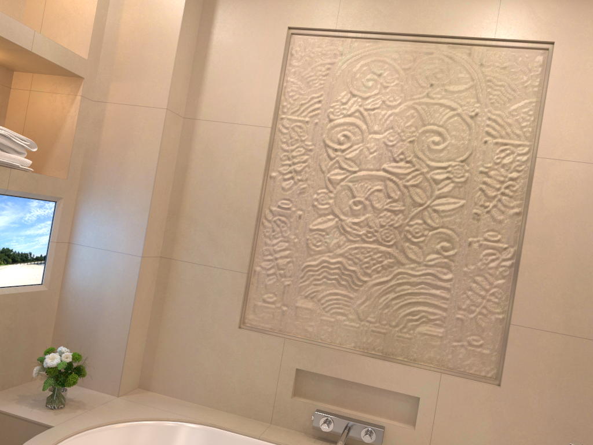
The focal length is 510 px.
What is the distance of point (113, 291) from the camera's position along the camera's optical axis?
2.21m

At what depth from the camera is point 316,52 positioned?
2.22m

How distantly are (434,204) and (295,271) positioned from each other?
64 cm

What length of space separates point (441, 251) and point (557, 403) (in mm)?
687

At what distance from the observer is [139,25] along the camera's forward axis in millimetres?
2249

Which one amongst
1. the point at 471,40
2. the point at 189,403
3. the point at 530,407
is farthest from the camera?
the point at 189,403

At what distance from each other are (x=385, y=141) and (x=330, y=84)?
35 cm

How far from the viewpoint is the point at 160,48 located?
2217 millimetres

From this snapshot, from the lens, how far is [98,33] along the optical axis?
2258 mm

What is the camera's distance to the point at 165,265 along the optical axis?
2317 millimetres

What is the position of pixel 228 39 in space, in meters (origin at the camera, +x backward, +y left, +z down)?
(-2.30, 0.31, -0.82)

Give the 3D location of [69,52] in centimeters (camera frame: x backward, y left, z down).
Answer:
(-211, 93, -70)

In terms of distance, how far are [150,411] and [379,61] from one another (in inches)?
67.5

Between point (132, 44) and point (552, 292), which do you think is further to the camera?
point (132, 44)

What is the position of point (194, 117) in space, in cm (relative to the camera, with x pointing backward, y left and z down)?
(-232, 46, -47)

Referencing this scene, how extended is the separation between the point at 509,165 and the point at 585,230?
361 millimetres

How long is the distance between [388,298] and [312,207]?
0.49 metres

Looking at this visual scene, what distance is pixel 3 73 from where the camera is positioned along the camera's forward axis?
2.26 m

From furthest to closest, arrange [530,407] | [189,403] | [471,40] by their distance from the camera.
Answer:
[189,403] → [471,40] → [530,407]

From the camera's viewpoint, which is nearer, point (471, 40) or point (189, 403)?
point (471, 40)

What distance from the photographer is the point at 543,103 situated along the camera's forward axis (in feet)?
6.45

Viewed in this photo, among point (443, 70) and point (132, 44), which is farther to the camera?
point (132, 44)

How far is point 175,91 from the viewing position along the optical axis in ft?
7.34
